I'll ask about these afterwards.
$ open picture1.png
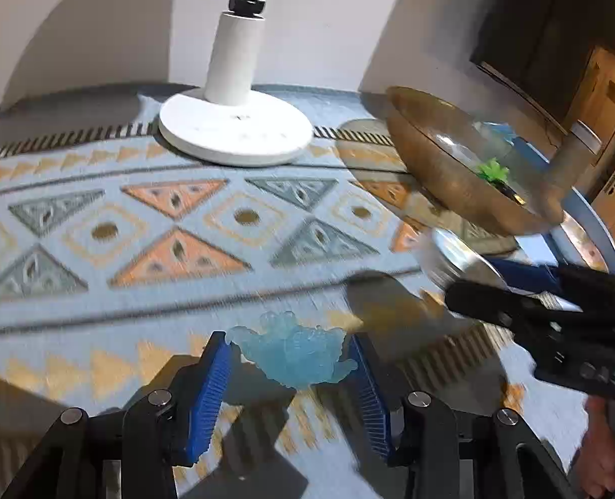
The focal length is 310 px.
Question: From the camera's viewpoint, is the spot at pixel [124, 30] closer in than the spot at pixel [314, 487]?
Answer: no

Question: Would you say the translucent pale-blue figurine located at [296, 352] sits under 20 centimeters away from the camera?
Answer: yes

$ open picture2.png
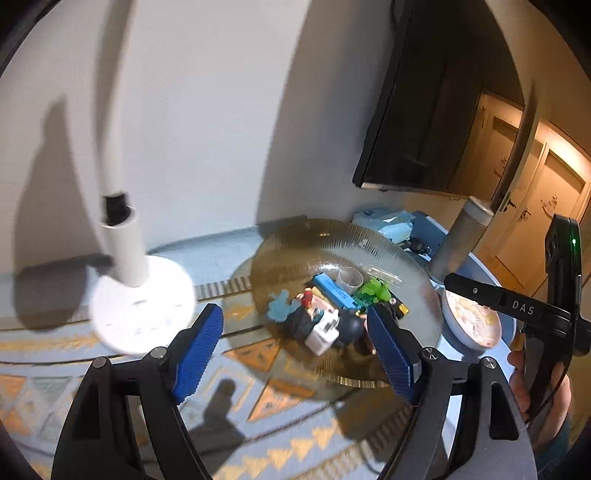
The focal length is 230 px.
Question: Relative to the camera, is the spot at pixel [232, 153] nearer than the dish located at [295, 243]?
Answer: yes

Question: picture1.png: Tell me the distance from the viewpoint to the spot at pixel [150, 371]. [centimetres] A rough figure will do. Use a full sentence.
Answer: As far as I can tell, the spot at pixel [150, 371] is 12 centimeters from the camera.

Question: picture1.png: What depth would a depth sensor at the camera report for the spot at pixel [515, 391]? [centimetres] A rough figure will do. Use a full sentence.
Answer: The spot at pixel [515, 391] has a depth from the camera of 18 centimeters.

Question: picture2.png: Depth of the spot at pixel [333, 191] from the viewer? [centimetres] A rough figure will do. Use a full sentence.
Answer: The distance between the lens and the spot at pixel [333, 191] is 42 centimeters.

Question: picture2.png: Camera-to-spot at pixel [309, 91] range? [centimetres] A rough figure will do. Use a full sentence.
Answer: The camera sees the spot at pixel [309, 91] at a depth of 27 centimeters.

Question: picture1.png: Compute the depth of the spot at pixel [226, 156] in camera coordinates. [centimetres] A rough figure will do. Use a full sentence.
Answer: From where the picture was taken, the spot at pixel [226, 156] is about 24 centimeters away.

